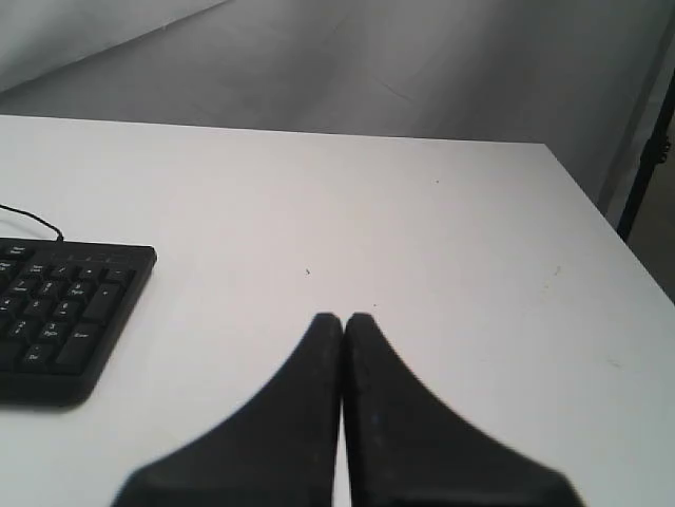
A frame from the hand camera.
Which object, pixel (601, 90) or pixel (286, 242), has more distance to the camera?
Probably pixel (601, 90).
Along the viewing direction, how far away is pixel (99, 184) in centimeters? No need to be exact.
It's roughly 53 centimetres from the lens.
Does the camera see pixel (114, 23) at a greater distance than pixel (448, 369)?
Yep
